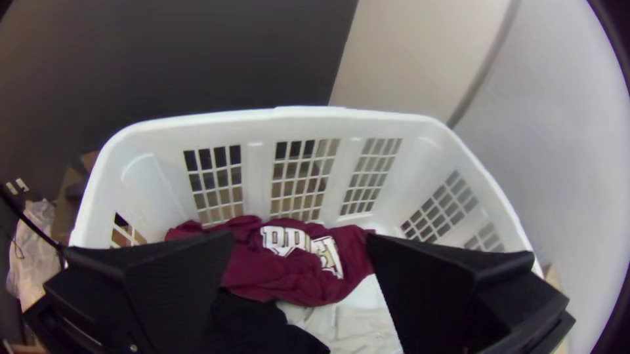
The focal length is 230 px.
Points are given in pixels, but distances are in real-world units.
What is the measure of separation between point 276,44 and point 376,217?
62.8cm

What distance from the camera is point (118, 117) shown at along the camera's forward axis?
0.583 metres

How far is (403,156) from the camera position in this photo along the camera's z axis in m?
0.397

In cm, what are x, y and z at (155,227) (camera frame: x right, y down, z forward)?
(-21.7, 7.0, 28.9)

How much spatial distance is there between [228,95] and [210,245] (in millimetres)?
781

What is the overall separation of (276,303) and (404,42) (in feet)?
2.348

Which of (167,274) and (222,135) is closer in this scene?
(167,274)

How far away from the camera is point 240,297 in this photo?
0.323 metres

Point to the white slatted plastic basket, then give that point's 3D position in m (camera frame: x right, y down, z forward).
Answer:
(197,121), at (-0.121, -0.071, 0.244)

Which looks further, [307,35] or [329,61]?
[329,61]

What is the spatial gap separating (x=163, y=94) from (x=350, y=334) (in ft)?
2.751

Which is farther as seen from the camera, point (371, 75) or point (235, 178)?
point (371, 75)

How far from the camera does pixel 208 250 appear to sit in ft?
0.259

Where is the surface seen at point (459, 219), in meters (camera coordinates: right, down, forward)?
(0.292, 0.069, 0.333)

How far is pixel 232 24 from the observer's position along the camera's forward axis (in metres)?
0.548

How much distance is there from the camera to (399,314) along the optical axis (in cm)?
7.2

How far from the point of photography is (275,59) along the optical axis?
0.716 m

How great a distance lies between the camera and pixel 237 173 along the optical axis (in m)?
0.321
